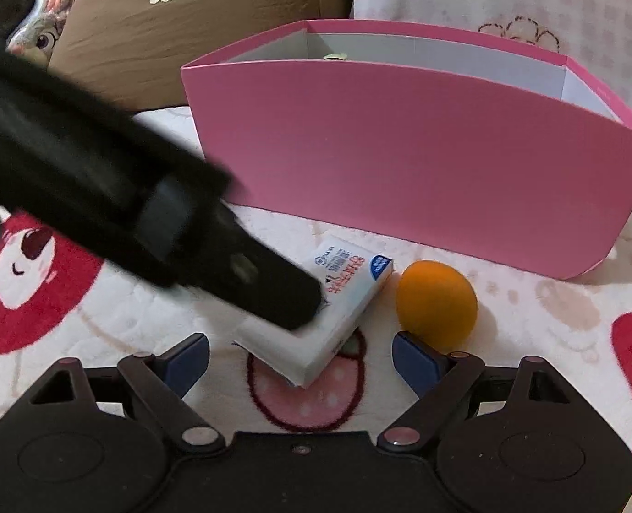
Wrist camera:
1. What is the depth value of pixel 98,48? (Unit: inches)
I'd estimate 15.3 in.
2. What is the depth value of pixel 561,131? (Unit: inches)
Around 4.8 in.
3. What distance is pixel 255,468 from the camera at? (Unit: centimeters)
Depth: 4.9 cm.
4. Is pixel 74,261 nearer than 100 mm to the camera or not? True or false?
false
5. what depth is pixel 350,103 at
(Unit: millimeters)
The camera is 161 mm from pixel 350,103.
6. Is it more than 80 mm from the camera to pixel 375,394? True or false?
true
